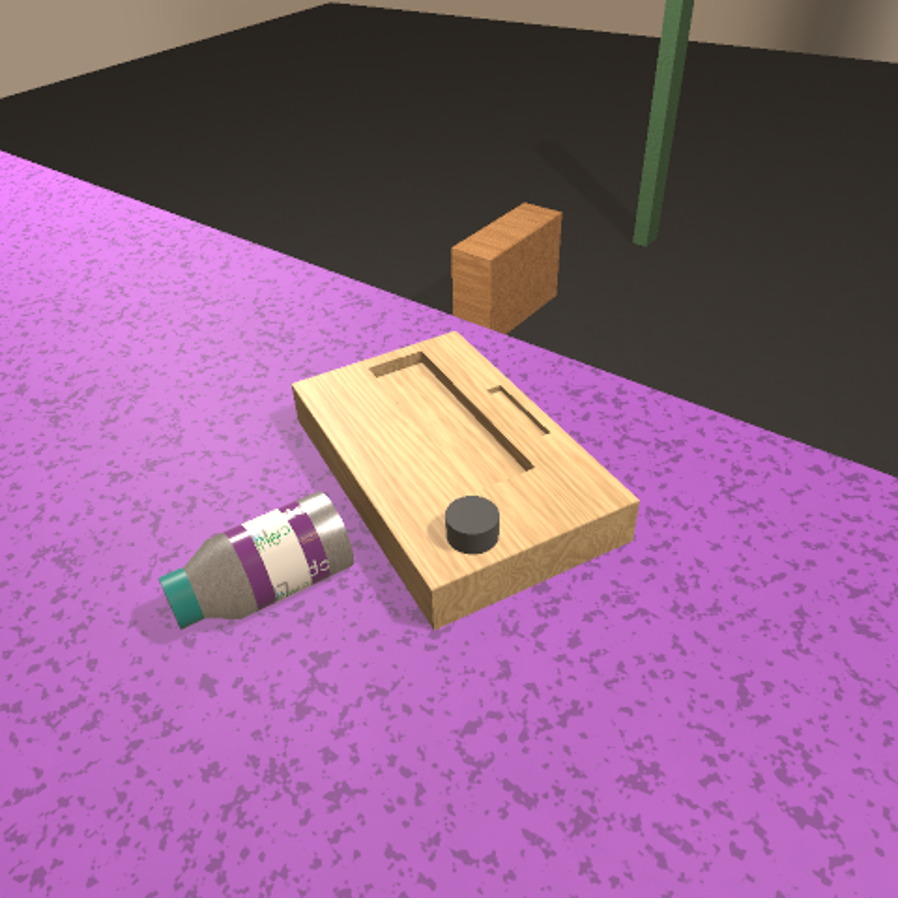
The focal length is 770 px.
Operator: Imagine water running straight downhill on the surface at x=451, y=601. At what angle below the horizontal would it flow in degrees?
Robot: 90 deg
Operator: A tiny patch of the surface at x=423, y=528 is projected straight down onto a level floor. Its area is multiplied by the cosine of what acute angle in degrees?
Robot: 0 deg
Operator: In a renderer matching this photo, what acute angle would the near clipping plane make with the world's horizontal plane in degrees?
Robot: 50 deg
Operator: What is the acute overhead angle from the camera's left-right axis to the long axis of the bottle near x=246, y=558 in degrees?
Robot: 33 deg
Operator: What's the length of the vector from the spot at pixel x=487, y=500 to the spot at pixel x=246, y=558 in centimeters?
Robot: 13 centimetres
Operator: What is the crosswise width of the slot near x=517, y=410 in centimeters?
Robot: 1 centimetre
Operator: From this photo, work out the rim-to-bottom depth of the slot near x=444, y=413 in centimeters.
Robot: 1 centimetre
